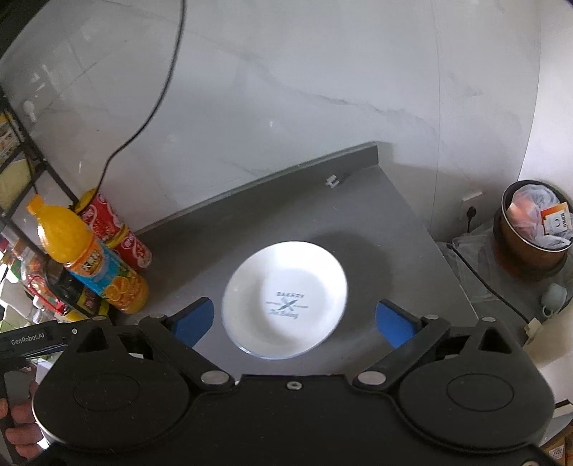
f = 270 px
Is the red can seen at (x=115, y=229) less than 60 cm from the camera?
yes
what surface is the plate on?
A dark grey countertop.
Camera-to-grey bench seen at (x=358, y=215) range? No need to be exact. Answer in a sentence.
Looking through the camera, the grey bench seen at (x=358, y=215) is about 44 cm away.
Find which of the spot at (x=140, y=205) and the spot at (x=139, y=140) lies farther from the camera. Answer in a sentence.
Comparing the spot at (x=139, y=140) and the spot at (x=140, y=205), the more distant object is the spot at (x=140, y=205).
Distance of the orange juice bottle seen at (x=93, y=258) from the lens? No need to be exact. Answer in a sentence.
Seen from the camera, the orange juice bottle seen at (x=93, y=258) lies at a depth of 33 cm.
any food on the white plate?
No, there's no food on it.
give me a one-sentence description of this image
A white plate with a small blue-grey mark sits on a dark grey counter in front of a black gripper with blue pads, with bottles and cans on the left and a bin on the right.
